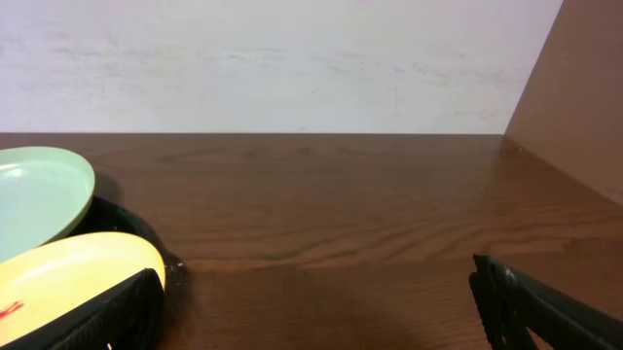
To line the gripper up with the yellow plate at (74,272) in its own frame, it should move 0.208 m to the left and 0.123 m down.
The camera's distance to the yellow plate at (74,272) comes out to 0.277 m.
